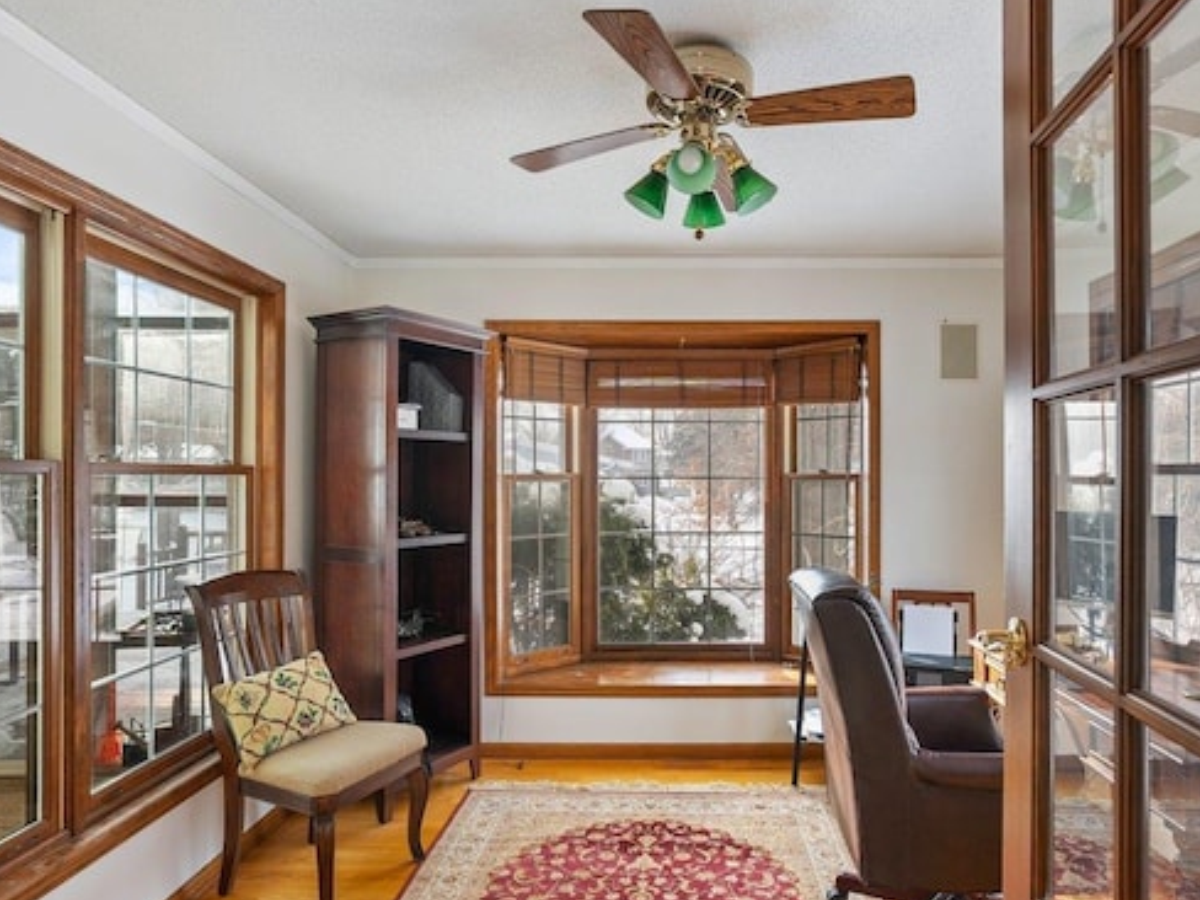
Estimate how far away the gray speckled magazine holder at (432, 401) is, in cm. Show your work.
Edge pixels: (430, 363), (430, 430)
Physical span: about 29.9 cm
Apparent span = 430 - 363 = 67 px
Focal length: about 730 px
Distance from the camera = focal length * physical span / apparent span = 730 * 29.9 / 67 = 325.8 cm
